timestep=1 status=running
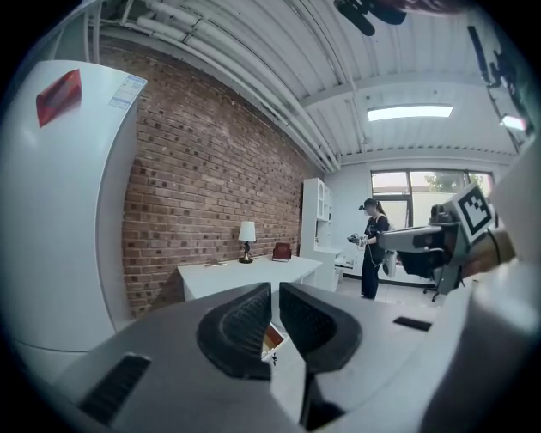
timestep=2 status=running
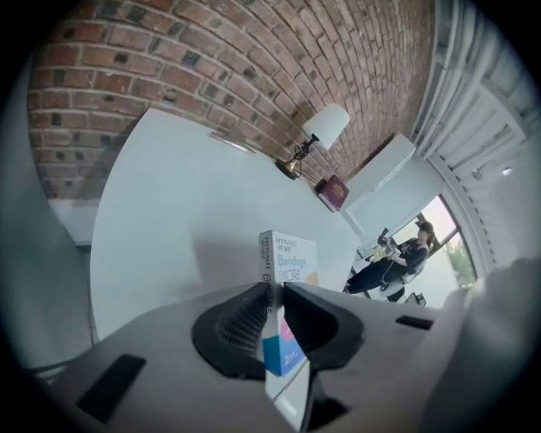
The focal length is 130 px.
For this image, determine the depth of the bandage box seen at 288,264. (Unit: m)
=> approx. 0.12 metres
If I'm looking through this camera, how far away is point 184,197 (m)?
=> approx. 0.16 metres
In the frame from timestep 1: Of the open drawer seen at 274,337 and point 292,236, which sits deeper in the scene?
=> point 292,236
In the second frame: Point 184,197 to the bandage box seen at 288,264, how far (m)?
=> approx. 0.16 metres
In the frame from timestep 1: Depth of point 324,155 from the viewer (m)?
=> approx. 2.25 metres
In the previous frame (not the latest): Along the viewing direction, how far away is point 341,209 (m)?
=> approx. 2.72 metres
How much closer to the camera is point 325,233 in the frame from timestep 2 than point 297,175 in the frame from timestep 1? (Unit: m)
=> 1.62 metres
